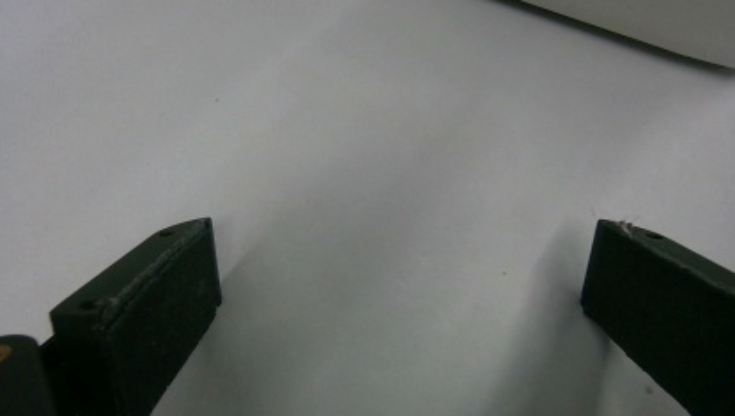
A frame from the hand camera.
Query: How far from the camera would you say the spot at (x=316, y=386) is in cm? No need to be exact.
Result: Approximately 10 centimetres
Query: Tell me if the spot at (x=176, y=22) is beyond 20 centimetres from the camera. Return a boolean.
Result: False
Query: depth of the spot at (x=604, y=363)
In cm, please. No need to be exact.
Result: Approximately 10 centimetres
